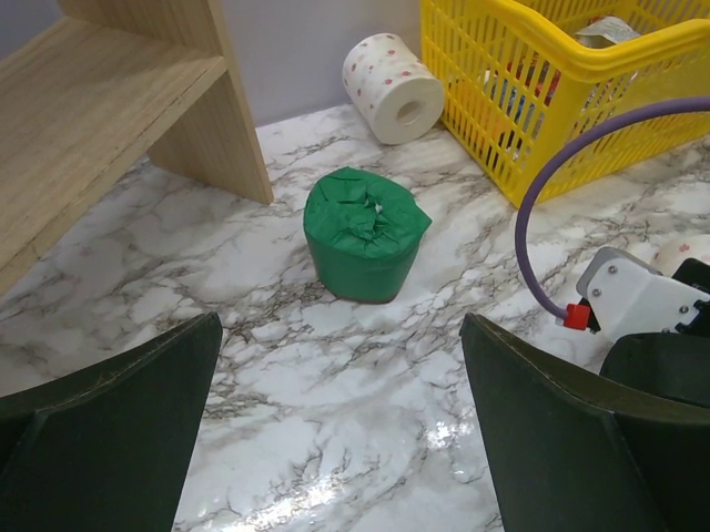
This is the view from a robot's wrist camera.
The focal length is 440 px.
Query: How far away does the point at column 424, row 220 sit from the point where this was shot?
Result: 425 mm.
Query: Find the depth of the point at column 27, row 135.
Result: 351 mm.
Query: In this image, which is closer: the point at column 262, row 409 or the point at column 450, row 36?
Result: The point at column 262, row 409.
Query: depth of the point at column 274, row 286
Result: 518 mm.
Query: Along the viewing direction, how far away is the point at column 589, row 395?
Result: 80 mm.
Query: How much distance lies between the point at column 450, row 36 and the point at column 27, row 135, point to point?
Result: 457 mm.
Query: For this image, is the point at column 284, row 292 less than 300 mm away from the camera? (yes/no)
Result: No.
